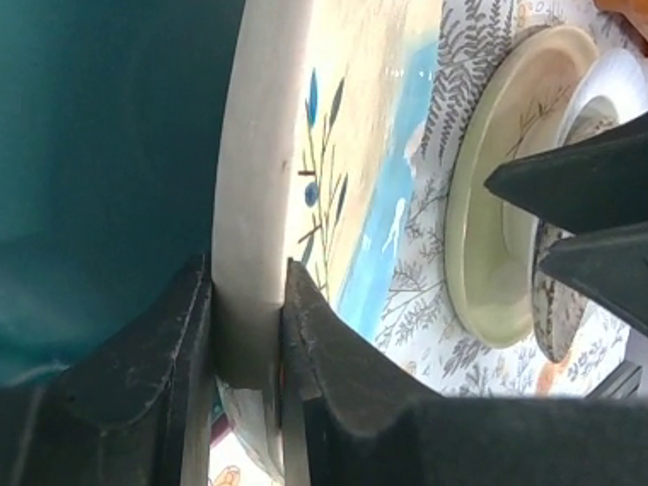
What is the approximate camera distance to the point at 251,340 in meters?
0.120

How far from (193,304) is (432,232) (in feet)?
0.921

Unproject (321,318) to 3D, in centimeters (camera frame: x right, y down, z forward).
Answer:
(-0.1, 1.2, 10.6)

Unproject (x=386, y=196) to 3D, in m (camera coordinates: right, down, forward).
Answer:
(0.023, -0.018, 0.260)

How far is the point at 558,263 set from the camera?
0.824ft

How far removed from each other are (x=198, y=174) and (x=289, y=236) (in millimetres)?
89

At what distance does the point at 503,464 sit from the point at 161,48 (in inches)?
6.34

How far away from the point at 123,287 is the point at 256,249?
8.8 centimetres

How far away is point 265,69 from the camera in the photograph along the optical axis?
0.348ft

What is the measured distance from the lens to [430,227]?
375mm

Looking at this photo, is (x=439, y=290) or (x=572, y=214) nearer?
(x=572, y=214)

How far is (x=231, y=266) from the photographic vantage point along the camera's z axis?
0.115 m

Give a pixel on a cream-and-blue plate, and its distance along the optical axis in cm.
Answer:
(350, 33), 18.2 cm

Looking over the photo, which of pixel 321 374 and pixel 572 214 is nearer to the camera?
pixel 321 374

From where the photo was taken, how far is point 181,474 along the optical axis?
0.075m

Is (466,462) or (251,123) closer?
(466,462)

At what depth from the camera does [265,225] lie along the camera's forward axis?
111mm

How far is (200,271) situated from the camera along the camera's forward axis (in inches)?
4.99
